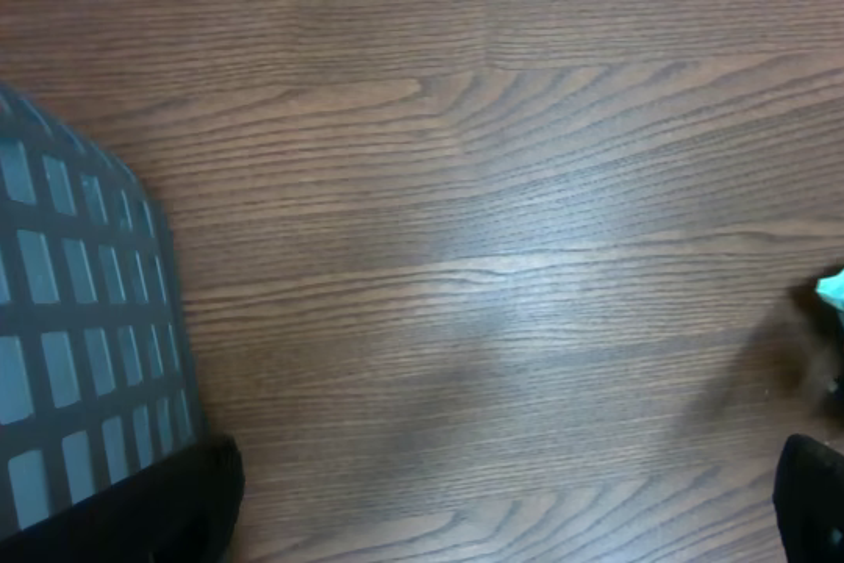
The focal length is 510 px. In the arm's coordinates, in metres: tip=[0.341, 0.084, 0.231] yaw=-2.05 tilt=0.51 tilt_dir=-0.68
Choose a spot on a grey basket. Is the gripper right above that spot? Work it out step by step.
Grey basket: pixel (100, 412)
Spot straight below the gripper: (458, 351)
Offset right in the picture ~ -0.143 m
Offset up in the picture ~ -0.013 m
Picture right, in the arm's axes = (cos(yaw), sin(yaw)) = (cos(-2.05), sin(-2.05)) = (-0.461, -0.887)
Picture up, in the arm's axes = (-sin(yaw), cos(yaw)) = (0.887, -0.461)
Move = offset right * picture right + offset up * picture up = -0.143 * (-0.461, -0.887) + (-0.013) * (0.887, -0.461) = (0.054, 0.133) m
Target = tip + move = (0.341, 0.084) + (0.054, 0.133) = (0.395, 0.217) m
Distance to move = sqrt(0.054**2 + 0.133**2) = 0.144 m
Lined up (within 0.02 m)? 0.144 >= 0.02, so no
